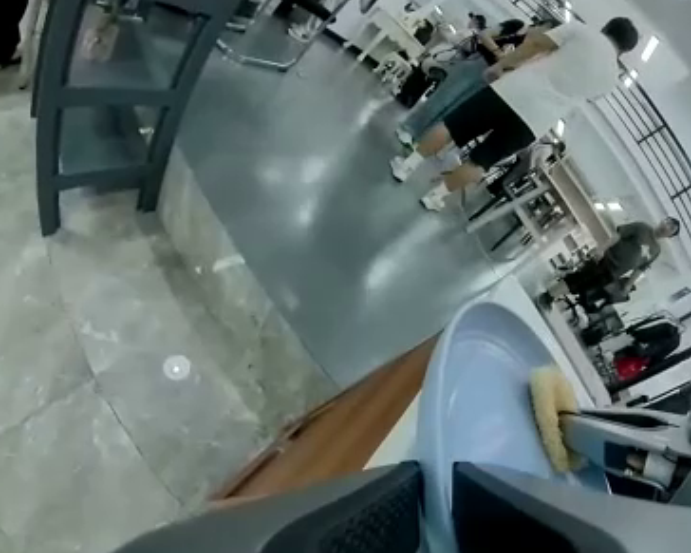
Operator: Which one is farther, camera-wise: the spot at <205, 308> or the spot at <659, 371>?
Robot: The spot at <659, 371>.
Operator: Which of the spot at <578, 432> or the spot at <388, 171> is the shorter distance from the camera?
Robot: The spot at <578, 432>.
Operator: From the camera, how far is the spot at <344, 175>?
Robot: ~139cm.
